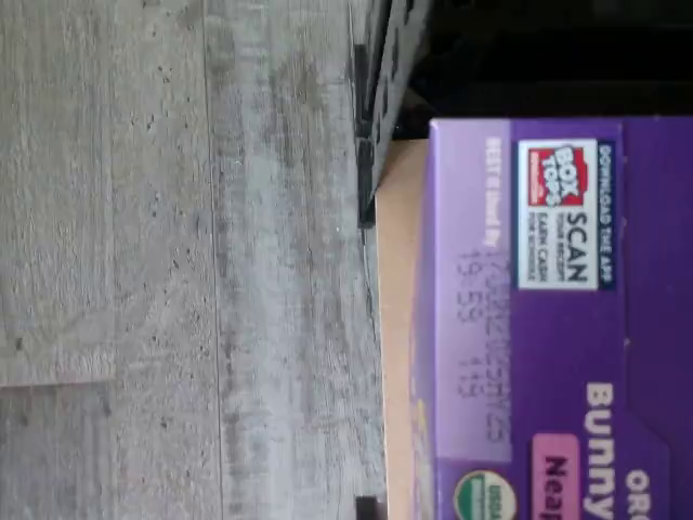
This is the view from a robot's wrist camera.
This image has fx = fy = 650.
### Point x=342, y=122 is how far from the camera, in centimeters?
I'd say 39.2 cm.

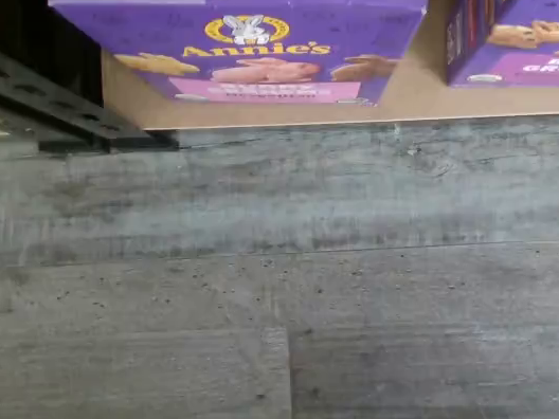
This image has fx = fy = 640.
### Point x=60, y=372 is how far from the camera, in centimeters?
I'd say 51.2 cm.

